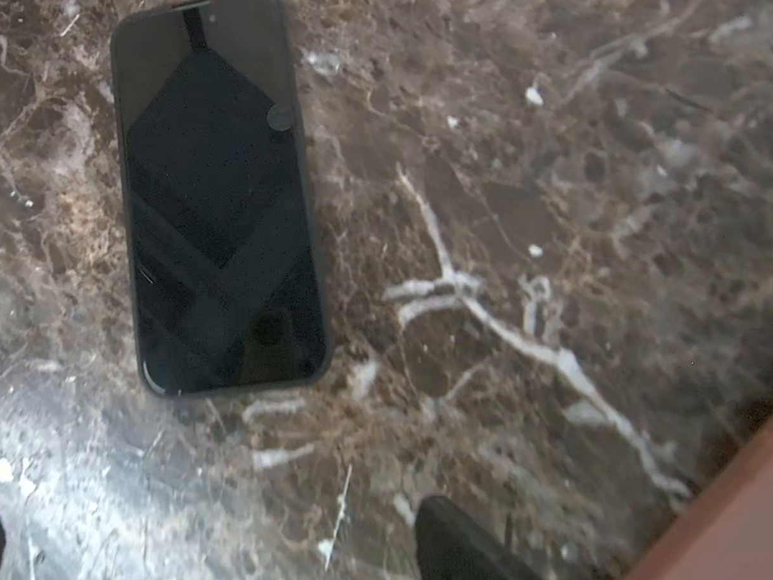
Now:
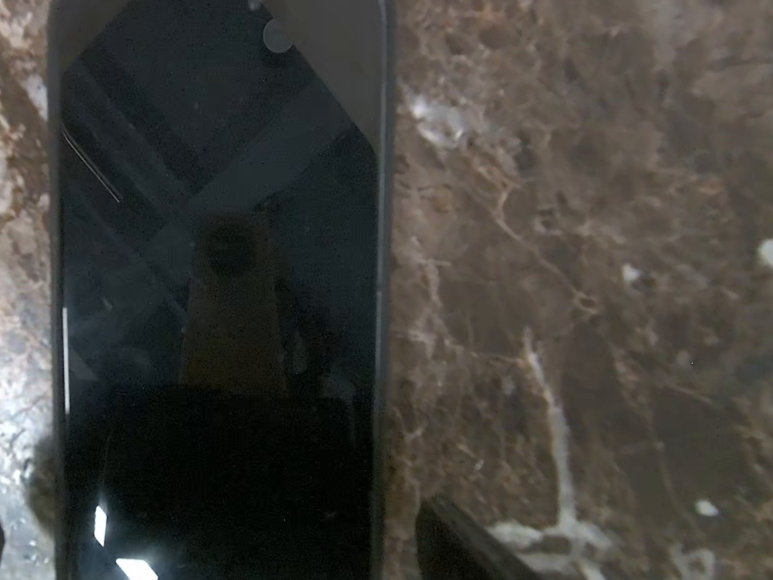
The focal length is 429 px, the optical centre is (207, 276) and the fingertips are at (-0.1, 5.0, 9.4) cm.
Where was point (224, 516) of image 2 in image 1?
[230, 289]
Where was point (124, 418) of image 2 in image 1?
[164, 244]
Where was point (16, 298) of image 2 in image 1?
[100, 199]
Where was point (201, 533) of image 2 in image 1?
[218, 299]
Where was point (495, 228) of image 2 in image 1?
[368, 112]
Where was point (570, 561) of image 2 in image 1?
[456, 298]
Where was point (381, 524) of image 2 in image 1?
[328, 294]
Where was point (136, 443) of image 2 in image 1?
[172, 254]
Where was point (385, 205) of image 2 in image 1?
[302, 112]
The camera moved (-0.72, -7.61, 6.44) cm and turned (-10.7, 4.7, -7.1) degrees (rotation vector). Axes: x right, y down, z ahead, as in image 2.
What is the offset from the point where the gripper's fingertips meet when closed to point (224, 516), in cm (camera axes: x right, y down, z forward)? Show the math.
Same point in image 1: (230, 289)
Lens distortion: small
Without the rotation = (230, 289) rotated by (10.7, -4.7, 7.1) degrees = (198, 209)
Shift in y = 209 − 516 = -307 px
Pixels from centre = 209 − 276 = -67 px
Depth = (focal length × move down − pixels from centre × move ahead) ÷ shift = (429 × (-7.61) − (-67) × 6.44) ÷ (-307) = (-3264.69 − (-431.48)) ÷ (-307) = -2833.21 ÷ (-307) = 9.2 cm
Right of the camera ≈ 0.4 cm
Down from the camera ≈ 4.8 cm
Offset = (right, down, depth) − fingertips = (0.4, 4.8, 9.2) − (-0.1, 5.0, 9.4) = (0.5, -0.2, -0.2) cm
Would closing now pinch that exact spot? yes
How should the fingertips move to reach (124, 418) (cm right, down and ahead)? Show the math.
Same point in image 1: (164, 244)
Lens distortion: small
Without the rotation = (164, 244) rotated by (10.7, -4.7, 7.1) degrees = (136, 153)
Shift in y = 153 − 418 = -265 px
Pixels from centre = 153 − 276 = -123 px
Depth = (focal length × move down − pixels from centre × move ahead) ÷ shift = (429 × (-7.61) − (-123) × 6.44) ÷ (-265) = (-3264.69 − (-792.12)) ÷ (-265) = -2472.57 ÷ (-265) = 9.3 cm
Right of the camera ≈ -1.8 cm
Down from the camera ≈ 2.9 cm
Offset = (right, down, depth) − fingertips = (-1.8, 2.9, 9.3) − (-0.1, 5.0, 9.4) = (-1.7, -2.1, -0.1) cm
Would closing now pinch that exact spot? no
